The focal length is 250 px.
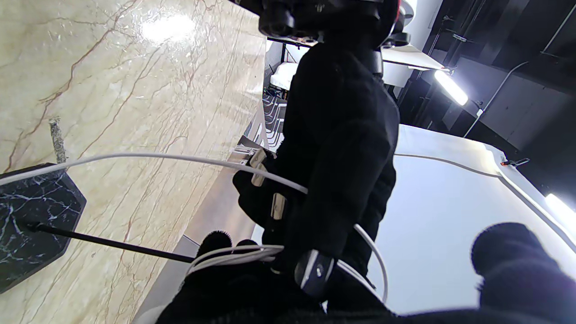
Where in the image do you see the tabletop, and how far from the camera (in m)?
(135, 68), 0.281 m

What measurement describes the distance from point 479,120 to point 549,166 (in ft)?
3.392

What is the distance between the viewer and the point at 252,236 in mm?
635

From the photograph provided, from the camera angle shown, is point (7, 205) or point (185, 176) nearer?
point (7, 205)

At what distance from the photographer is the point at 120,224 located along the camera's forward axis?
1.035 ft

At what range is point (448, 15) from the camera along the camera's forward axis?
4169 millimetres

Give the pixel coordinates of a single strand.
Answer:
(136, 155)

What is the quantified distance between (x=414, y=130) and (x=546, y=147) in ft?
6.136

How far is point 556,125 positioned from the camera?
2.111m

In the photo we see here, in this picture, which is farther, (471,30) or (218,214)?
(471,30)

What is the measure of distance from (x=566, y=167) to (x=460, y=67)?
2.094 m

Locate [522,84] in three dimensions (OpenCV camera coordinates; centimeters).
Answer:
(242.5, -80.4, 250.1)

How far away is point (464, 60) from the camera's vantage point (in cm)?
345.5

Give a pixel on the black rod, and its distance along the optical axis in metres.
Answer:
[108,243], 0.188 metres

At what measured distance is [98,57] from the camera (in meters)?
0.230

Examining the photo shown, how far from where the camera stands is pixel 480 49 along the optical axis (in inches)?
131.75

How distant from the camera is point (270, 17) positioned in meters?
0.108

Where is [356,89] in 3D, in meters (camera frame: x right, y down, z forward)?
(0.034, -0.036, 0.121)

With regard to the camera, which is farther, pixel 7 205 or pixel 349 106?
pixel 7 205

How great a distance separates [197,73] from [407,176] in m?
0.861

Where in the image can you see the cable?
(234,254)
